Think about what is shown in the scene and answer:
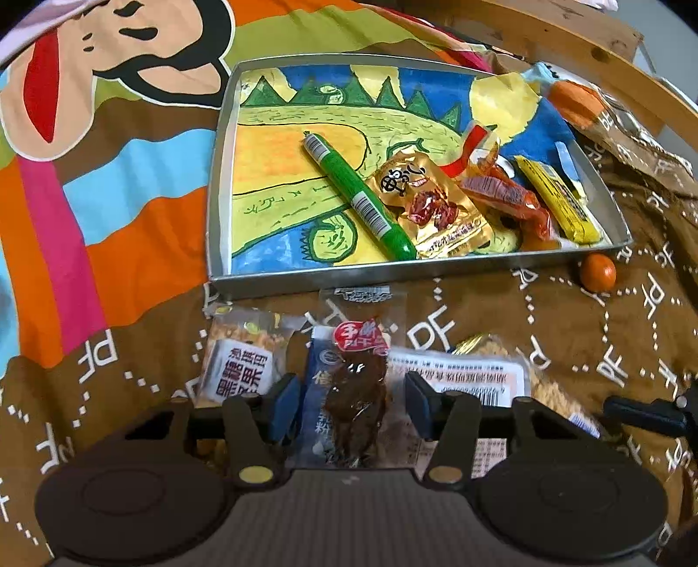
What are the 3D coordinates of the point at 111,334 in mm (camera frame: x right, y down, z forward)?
(-144, 19, 154)

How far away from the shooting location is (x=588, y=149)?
267 mm

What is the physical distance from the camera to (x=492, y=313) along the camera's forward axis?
19.8 cm

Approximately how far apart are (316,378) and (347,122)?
23.6 centimetres

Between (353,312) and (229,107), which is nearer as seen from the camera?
(353,312)

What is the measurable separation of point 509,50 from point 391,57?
1.073ft

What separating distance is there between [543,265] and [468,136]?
0.124 meters

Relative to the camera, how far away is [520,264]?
0.207 meters

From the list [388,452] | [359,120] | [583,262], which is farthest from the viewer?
[359,120]

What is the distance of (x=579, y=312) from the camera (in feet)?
0.651

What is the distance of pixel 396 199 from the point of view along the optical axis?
227 mm

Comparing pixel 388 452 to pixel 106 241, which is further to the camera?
pixel 106 241

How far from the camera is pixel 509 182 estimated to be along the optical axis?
217mm

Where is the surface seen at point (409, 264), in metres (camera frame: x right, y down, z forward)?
(0.034, -0.023, 0.185)

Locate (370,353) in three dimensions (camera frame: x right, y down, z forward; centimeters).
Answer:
(0.9, 2.3, 14.9)

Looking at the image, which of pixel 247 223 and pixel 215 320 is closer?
pixel 215 320

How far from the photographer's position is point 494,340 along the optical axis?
18.6cm

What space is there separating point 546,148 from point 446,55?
0.679ft

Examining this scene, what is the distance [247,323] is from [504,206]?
0.195 meters

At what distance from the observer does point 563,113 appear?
0.298 meters

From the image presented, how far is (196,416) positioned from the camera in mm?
83

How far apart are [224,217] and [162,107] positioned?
5.39 inches

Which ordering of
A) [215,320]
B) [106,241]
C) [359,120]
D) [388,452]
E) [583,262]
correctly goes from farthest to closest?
[359,120] → [583,262] → [106,241] → [215,320] → [388,452]
